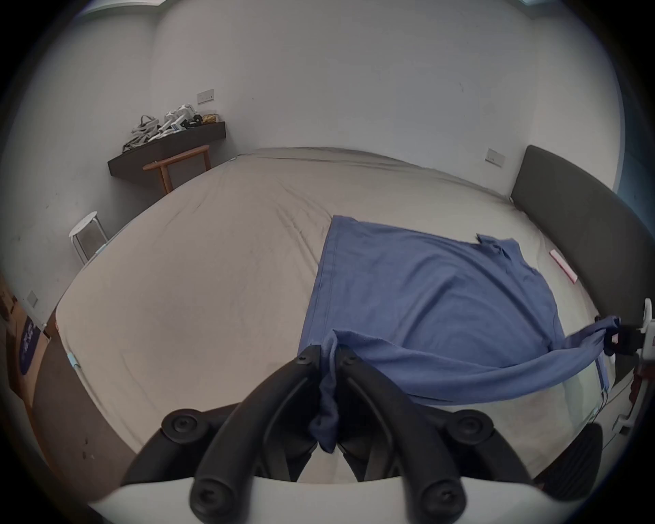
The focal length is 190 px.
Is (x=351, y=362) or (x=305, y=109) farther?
(x=305, y=109)

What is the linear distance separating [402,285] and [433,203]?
0.476m

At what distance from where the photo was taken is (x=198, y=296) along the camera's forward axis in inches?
10.80

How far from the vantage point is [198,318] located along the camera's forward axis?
0.245 meters

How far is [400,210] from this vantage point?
1.780ft

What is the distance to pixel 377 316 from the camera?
275mm

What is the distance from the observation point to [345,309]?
11.07 inches

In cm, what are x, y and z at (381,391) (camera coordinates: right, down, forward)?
(2.2, 5.1, 6.5)

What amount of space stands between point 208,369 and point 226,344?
0.044 meters

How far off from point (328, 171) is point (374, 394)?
0.848m

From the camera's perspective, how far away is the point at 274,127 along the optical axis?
1095mm

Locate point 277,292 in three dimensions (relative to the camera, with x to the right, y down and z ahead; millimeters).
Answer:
(-78, 47, 296)

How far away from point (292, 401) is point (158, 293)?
0.359m

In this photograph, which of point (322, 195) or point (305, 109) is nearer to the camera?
point (322, 195)

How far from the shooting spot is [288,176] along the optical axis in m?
0.706

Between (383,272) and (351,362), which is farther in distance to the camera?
(383,272)

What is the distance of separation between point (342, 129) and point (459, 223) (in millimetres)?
964

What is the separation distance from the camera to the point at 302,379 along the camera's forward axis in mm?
76

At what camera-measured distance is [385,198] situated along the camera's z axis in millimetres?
603

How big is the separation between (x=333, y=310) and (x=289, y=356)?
0.304 feet

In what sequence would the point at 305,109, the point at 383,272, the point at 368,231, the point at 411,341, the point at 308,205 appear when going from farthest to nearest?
the point at 305,109
the point at 308,205
the point at 368,231
the point at 383,272
the point at 411,341

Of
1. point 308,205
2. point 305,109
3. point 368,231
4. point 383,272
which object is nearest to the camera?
point 383,272

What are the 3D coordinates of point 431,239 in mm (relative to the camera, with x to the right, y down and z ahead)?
(259, -57, 439)
